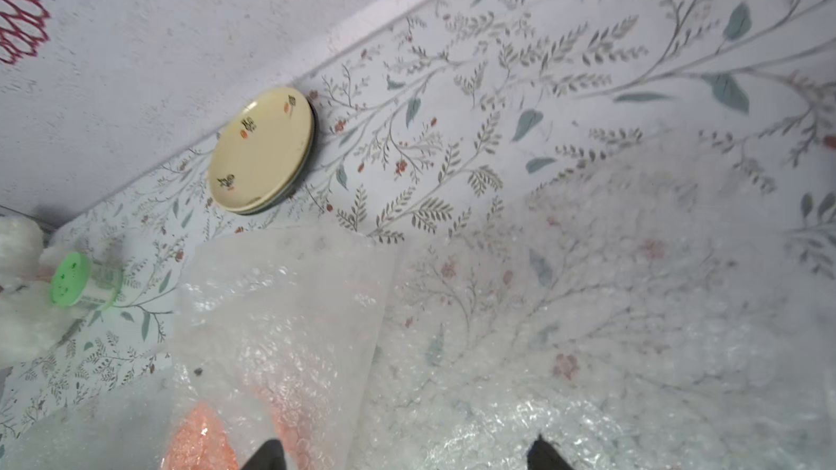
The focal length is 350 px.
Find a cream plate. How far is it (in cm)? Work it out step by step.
Pixel: (260, 149)
Opposite edges: (214, 200), (312, 105)
Apparent size = √((312 − 214)² + (200 − 105)²) = 136 px
Real size ≈ 15.2 cm
Distance = focal length × real size / apparent size = 350 × 15.2 / 136 = 39.1 cm
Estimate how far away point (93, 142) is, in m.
0.555
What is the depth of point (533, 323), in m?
0.245
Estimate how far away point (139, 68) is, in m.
0.468
